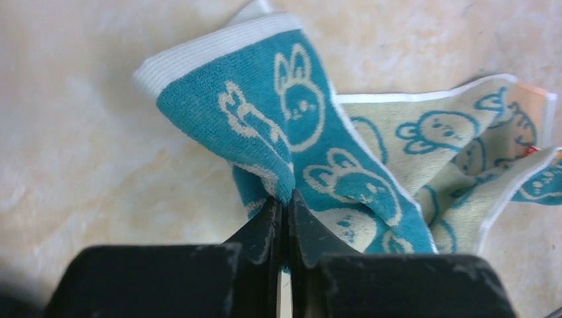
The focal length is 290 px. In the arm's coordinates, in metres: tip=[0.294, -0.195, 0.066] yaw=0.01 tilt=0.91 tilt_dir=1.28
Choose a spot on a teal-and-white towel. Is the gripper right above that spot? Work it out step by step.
Teal-and-white towel: pixel (298, 132)
Where the gripper would land: (258, 185)
Error right in the picture ≈ 0.024 m
Error up in the picture ≈ 0.036 m
Picture right, in the arm's axes = (cos(yaw), sin(yaw)) = (cos(0.01), sin(0.01)) = (1.000, 0.010)
Picture up, in the arm's axes = (-sin(yaw), cos(yaw)) = (-0.010, 1.000)
Move = error right * picture right + error up * picture up = 0.024 * (1.000, 0.010) + 0.036 * (-0.010, 1.000) = (0.024, 0.036) m
Target = tip + move = (0.294, -0.195) + (0.024, 0.036) = (0.318, -0.159) m
Length of the move = sqrt(0.024^2 + 0.036^2) = 0.043 m
Lined up (within 0.02 m)? 0.043 >= 0.02, so no
